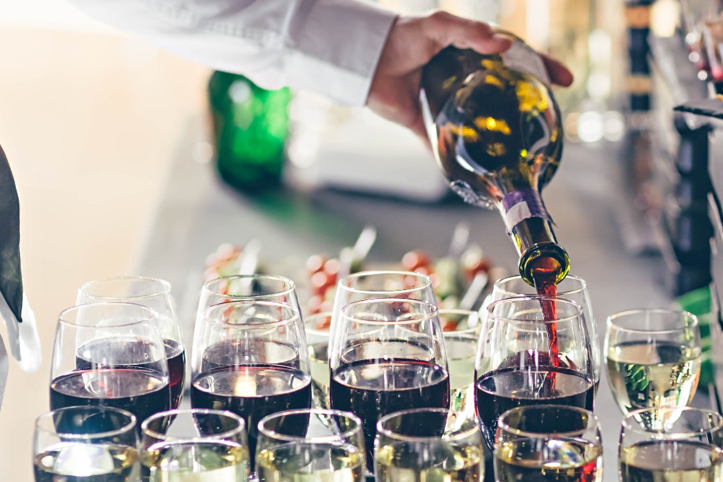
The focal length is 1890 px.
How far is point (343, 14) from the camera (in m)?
1.753
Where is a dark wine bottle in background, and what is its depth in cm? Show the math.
Position in the image: (500, 143)
Endpoints: (465, 50), (553, 286)
Size in pixels = sqrt((553 - 465)^2 + (286 - 50)^2) = 252 px
Real size: about 21.5 cm
Distance from the camera = focal length * real size / size in pixels = 1890 * 21.5 / 252 = 161.2 cm
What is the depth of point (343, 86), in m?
1.766
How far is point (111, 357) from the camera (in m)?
1.350
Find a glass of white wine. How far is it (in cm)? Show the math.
Position in the image: (652, 357)
Endpoints: (649, 405), (656, 308)
Size in pixels = sqrt((656 - 649)^2 + (405 - 308)^2) = 97 px
Real size: about 7.4 cm
Distance from the camera = focal length * real size / size in pixels = 1890 * 7.4 / 97 = 144.2 cm
